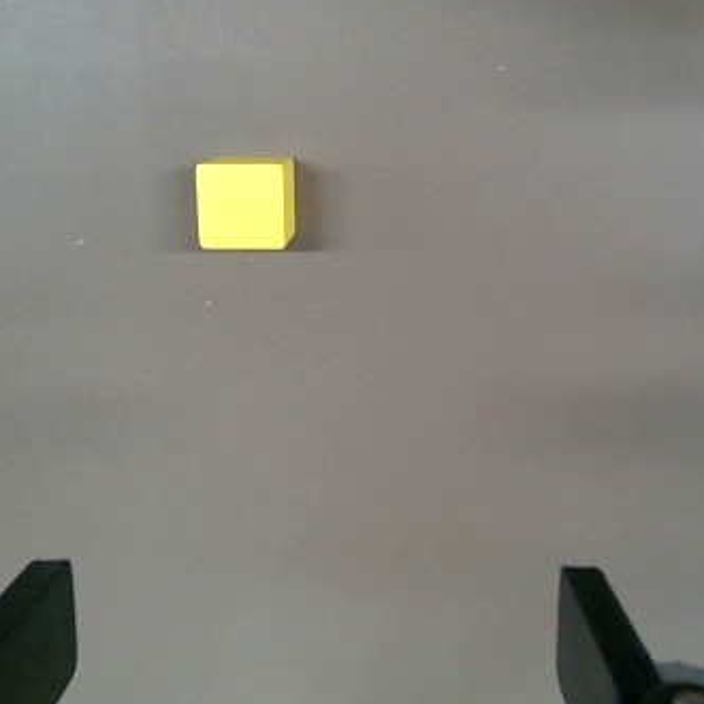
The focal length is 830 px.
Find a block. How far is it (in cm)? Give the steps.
Location: (242, 205)
Edges: (195, 204), (297, 204)
Size in the image = 297 - 195 = 102 px
True size: about 5.9 cm
Distance from the camera = focal length * true size / size in the image = 830 * 5.9 / 102 = 48.0 cm
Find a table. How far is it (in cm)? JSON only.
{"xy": [314, 628], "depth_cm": 58.8}
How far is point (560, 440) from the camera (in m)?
0.549
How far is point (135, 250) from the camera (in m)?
0.530
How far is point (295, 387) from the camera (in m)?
0.547
